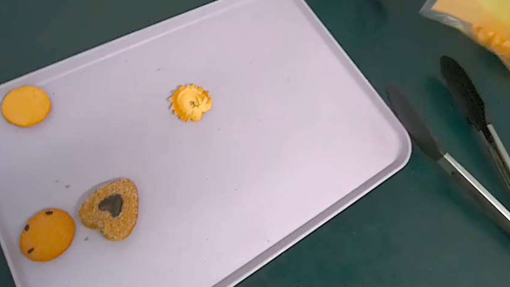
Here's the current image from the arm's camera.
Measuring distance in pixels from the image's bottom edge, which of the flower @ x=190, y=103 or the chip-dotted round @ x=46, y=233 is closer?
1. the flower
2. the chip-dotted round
2
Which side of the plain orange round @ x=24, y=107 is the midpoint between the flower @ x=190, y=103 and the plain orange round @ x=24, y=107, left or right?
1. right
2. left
1
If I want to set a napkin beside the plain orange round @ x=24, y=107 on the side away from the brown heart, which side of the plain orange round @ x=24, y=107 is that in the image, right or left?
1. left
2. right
1
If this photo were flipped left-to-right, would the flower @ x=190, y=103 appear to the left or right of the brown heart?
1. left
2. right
1
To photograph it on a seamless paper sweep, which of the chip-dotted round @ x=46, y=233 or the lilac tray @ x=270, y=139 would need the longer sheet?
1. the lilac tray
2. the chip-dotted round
1
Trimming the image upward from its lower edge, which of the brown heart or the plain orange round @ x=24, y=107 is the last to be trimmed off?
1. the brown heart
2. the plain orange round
2
